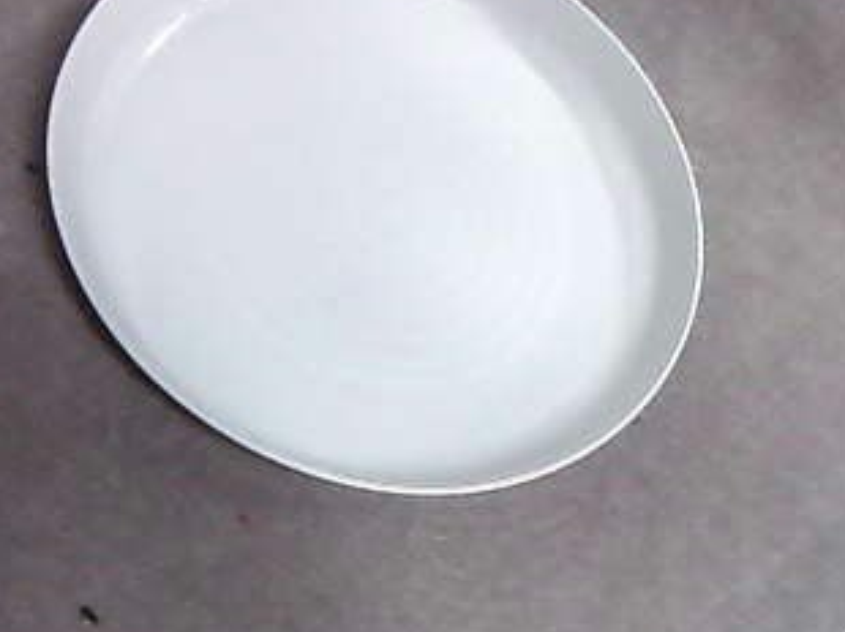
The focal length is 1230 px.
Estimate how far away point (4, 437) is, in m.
0.308
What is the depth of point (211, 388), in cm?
32.3
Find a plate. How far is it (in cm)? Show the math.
Position in the image: (377, 205)
Endpoints: (71, 47), (678, 350)
Size in pixels = √((678 - 71)² + (350 - 47)²) = 678 px
Physical size ≈ 18.7 cm
Distance = focal length · physical size / size in pixels = 1230 · 18.7 / 678 = 33.9 cm
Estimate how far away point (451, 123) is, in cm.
38.1
